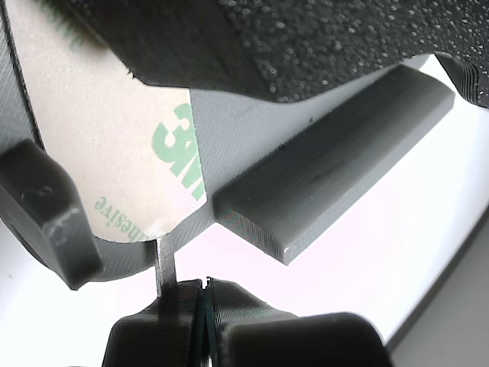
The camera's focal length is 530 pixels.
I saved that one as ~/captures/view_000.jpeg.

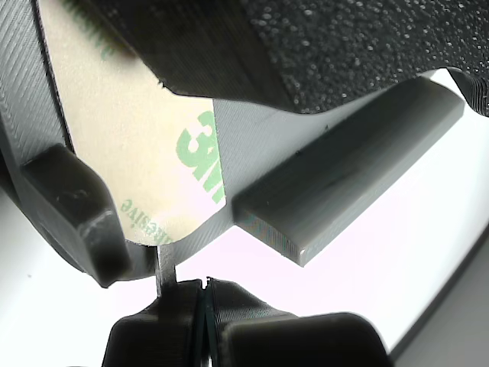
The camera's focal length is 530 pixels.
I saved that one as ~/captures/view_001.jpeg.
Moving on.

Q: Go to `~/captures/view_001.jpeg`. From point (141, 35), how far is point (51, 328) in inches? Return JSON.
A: {"answer_in": 5.5}
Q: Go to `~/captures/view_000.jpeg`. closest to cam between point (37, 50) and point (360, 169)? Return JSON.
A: {"answer": "point (37, 50)"}
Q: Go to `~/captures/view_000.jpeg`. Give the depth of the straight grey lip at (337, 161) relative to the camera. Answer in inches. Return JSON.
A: {"answer_in": 5.0}
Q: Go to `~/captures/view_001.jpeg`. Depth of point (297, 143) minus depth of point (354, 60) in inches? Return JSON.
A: {"answer_in": 2.8}
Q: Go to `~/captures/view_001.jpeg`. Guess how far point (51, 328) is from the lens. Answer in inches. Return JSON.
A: {"answer_in": 6.7}
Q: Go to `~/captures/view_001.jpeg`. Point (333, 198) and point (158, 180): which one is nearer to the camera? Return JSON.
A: {"answer": "point (158, 180)"}
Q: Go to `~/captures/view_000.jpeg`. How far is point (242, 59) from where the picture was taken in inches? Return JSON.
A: {"answer_in": 2.3}
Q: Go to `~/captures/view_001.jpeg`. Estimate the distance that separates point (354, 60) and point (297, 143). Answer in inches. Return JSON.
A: {"answer_in": 2.8}
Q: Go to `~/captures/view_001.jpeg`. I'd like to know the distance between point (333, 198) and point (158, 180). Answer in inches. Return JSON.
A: {"answer_in": 1.7}
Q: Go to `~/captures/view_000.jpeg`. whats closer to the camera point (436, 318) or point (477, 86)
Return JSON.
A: {"answer": "point (477, 86)"}
